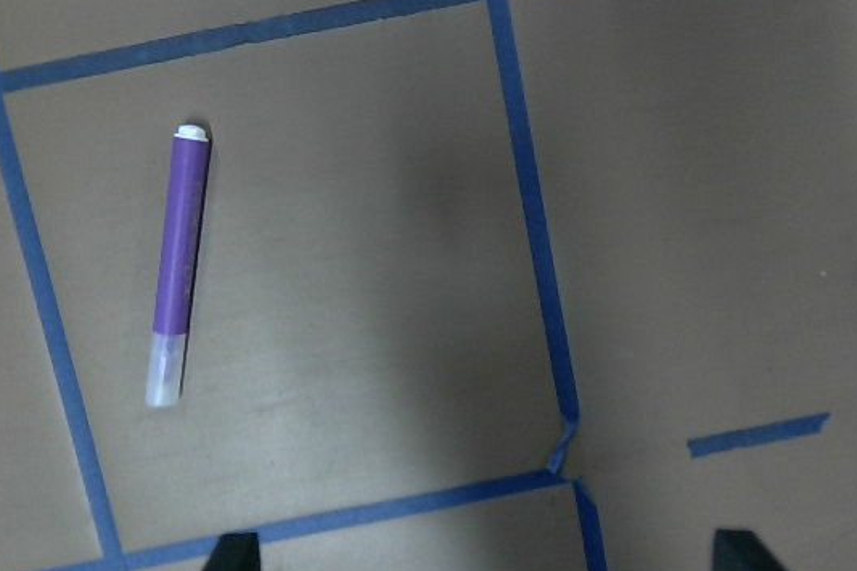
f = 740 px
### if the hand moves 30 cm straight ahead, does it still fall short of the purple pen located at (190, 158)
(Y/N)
N.

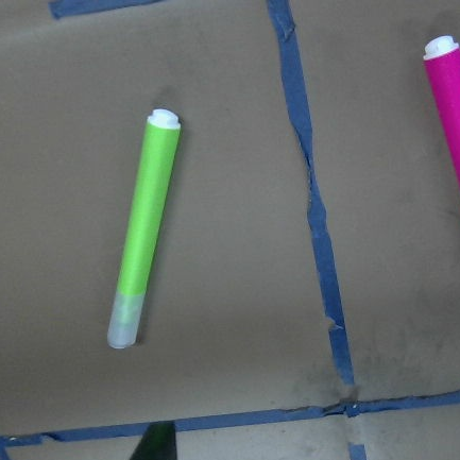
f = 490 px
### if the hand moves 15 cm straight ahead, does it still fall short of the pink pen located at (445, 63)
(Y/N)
N.

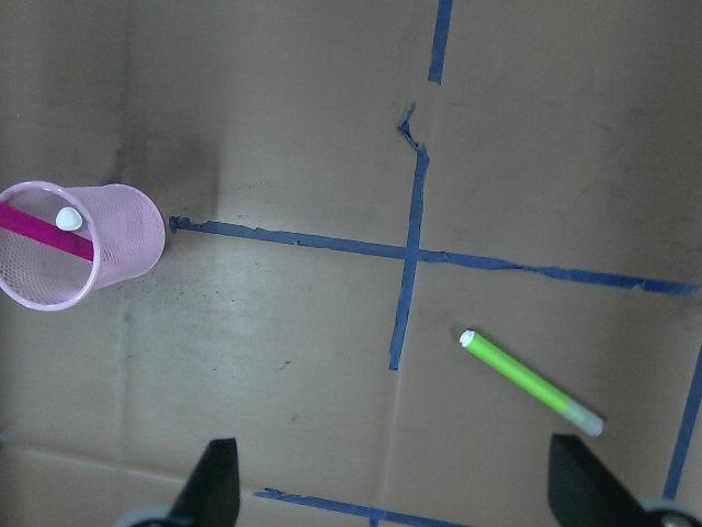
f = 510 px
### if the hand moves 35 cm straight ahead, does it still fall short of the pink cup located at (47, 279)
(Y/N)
N.

